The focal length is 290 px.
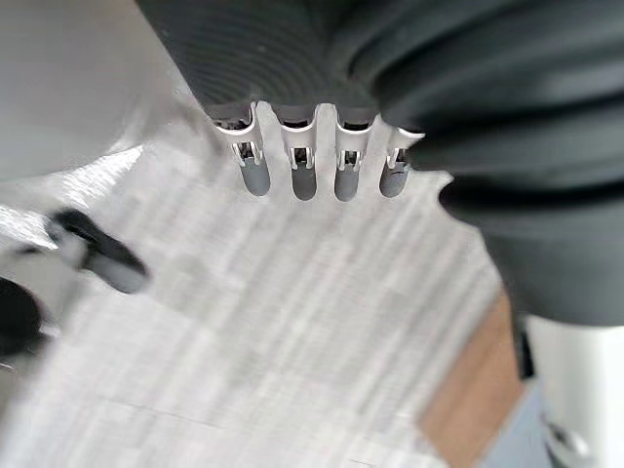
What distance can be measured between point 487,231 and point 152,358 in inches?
27.21

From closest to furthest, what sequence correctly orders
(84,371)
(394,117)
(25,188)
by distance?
1. (394,117)
2. (25,188)
3. (84,371)

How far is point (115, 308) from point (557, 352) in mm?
664

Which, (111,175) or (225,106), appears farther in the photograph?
(111,175)

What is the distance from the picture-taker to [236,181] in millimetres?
571

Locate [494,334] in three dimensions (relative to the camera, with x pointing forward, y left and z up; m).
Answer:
(0.878, -0.511, -0.273)

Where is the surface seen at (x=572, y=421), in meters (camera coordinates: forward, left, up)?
(0.065, -0.055, -0.040)

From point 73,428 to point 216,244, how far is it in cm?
45.7

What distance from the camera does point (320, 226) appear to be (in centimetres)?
64.0

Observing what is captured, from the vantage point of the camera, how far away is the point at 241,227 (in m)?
0.593

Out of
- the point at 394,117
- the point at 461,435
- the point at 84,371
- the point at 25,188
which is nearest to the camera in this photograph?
the point at 394,117

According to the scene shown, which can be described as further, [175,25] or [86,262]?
[86,262]

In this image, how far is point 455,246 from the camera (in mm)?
756

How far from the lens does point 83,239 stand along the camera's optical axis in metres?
0.503

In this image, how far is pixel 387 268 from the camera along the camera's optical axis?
2.330 feet

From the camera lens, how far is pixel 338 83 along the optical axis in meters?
0.075

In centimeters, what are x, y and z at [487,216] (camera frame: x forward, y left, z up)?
(6.0, -3.3, 0.5)

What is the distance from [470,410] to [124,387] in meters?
0.861

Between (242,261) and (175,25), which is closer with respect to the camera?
(175,25)

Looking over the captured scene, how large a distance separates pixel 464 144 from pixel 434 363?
2.944ft

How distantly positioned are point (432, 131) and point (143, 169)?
590mm

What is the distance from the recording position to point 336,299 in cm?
68.8

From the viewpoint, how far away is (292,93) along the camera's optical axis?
83 mm
